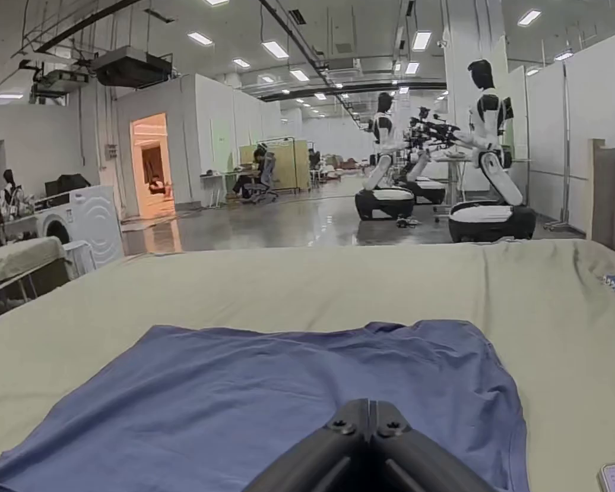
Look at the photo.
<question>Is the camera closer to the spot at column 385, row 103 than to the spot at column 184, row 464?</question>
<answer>No.</answer>
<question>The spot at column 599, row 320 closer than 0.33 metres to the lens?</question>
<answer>No.</answer>
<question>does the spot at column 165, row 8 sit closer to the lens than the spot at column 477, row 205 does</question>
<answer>No.</answer>
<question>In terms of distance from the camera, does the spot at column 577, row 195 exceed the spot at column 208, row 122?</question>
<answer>No.</answer>
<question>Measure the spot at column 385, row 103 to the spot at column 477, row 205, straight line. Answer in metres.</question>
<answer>2.02 metres.</answer>
